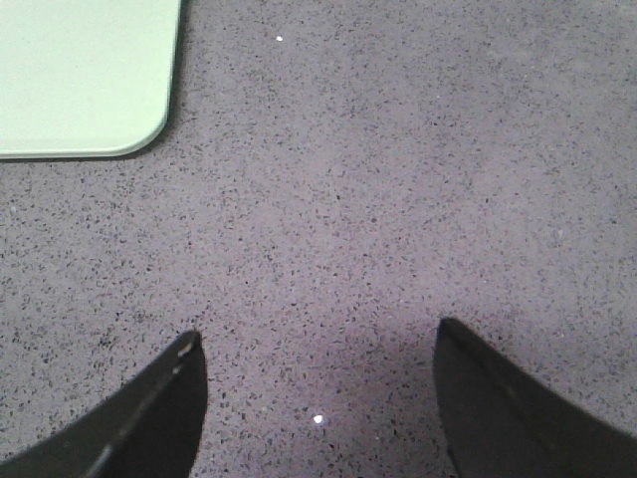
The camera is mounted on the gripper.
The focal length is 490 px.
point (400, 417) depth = 25 cm
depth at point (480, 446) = 9 cm
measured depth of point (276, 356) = 27 cm
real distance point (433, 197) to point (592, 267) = 10 cm
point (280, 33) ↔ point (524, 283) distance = 25 cm
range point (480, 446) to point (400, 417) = 17 cm
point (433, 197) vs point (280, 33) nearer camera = Point (433, 197)
